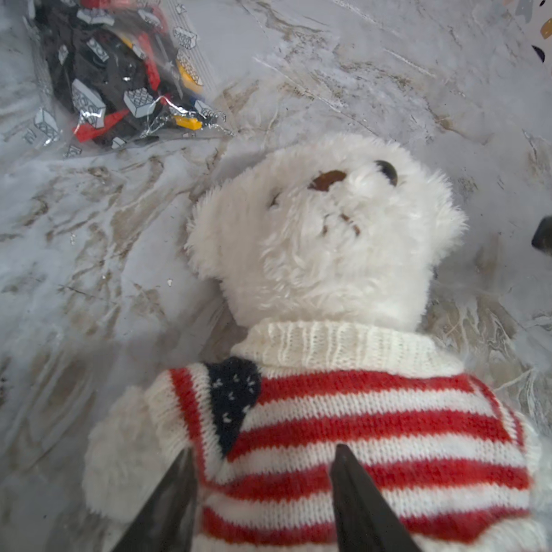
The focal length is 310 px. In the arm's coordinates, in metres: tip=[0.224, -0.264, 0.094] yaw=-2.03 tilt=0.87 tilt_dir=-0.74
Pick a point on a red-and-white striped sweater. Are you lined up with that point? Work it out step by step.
Red-and-white striped sweater: pixel (378, 420)
Where the gripper would land if it went straight down: (240, 460)
Gap right in the picture ≈ 0.044 m
Gap up in the picture ≈ 0.013 m
Picture right, in the arm's axes = (cos(yaw), sin(yaw)) = (cos(-2.03), sin(-2.03)) = (-0.443, -0.896)
Picture up, in the arm's axes = (-sin(yaw), cos(yaw)) = (0.896, -0.443)
Move = gap right × picture right + gap up × picture up = 0.044 × (-0.443, -0.896) + 0.013 × (0.896, -0.443) = (-0.008, -0.045) m
Goal = tip + move = (0.224, -0.264) + (-0.008, -0.045) = (0.216, -0.309) m
Distance to move = √((-0.008)² + (-0.045)²) = 0.046 m
Lined up (within 0.02 m)? 0.046 ≥ 0.02, so no
